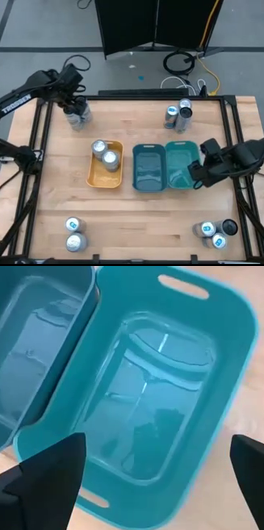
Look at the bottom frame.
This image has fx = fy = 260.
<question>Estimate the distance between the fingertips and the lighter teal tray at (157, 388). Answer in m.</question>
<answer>0.173 meters</answer>
